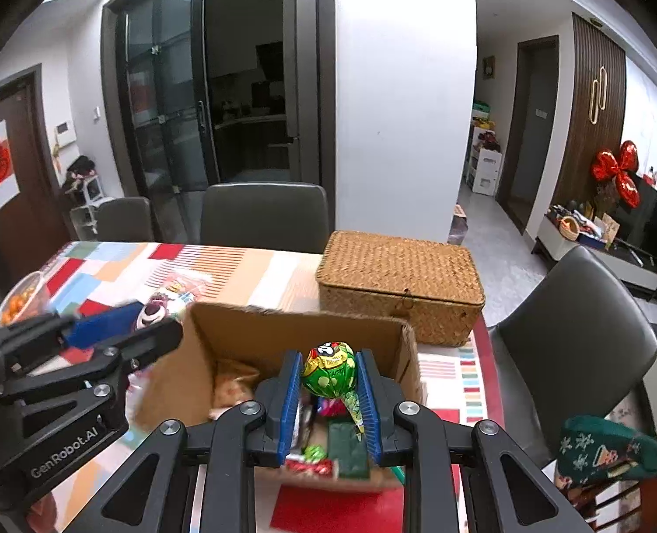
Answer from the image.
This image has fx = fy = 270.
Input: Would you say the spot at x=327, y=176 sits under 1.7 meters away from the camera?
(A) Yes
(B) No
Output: A
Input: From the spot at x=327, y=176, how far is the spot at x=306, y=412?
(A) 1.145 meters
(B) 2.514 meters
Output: A
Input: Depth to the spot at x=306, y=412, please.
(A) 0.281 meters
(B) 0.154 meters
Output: A
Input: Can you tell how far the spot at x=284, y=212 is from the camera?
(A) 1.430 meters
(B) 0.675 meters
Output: B
